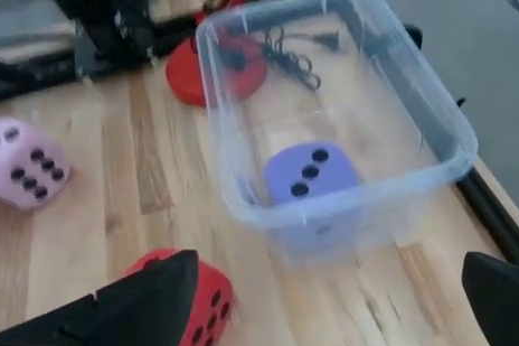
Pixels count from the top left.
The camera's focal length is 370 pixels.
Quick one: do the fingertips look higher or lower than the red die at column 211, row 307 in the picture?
higher

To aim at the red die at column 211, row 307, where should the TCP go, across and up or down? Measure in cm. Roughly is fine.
9 to the left / 14 down

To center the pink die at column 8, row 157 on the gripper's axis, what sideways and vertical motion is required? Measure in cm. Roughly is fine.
33 to the left / 4 down

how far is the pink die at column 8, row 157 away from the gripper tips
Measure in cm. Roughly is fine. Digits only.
44

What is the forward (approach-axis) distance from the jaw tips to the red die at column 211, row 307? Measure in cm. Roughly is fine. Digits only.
17

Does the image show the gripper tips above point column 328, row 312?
yes

